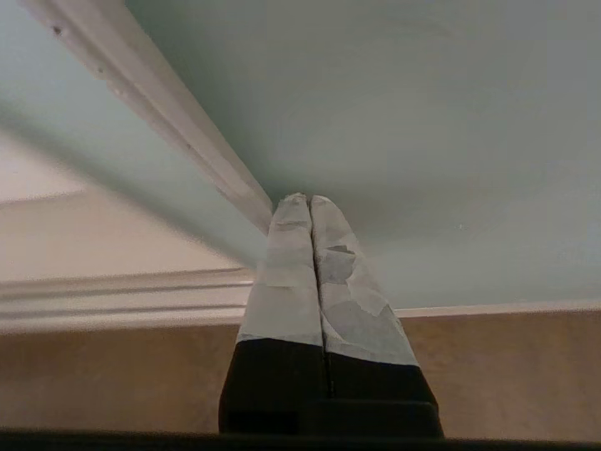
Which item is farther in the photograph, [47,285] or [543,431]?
[47,285]

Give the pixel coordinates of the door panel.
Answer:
(461, 125)

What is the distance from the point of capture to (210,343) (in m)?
0.838

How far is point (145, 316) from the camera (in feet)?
2.608

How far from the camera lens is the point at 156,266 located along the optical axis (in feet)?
2.683

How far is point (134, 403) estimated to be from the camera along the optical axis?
819mm

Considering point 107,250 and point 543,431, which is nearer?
point 543,431

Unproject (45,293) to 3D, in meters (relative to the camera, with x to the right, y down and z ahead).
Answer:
(-0.557, 0.148, 0.834)

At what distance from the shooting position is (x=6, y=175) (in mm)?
377

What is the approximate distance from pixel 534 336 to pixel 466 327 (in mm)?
117

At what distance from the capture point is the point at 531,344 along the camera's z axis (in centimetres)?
76.4

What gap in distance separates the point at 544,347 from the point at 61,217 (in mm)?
1022

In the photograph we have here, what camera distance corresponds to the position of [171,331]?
0.854m

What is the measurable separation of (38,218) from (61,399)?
16.13 inches

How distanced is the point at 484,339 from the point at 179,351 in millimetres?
605

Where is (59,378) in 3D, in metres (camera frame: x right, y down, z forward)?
(-0.538, 0.342, 0.853)

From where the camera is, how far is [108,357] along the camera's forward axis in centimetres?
85.5
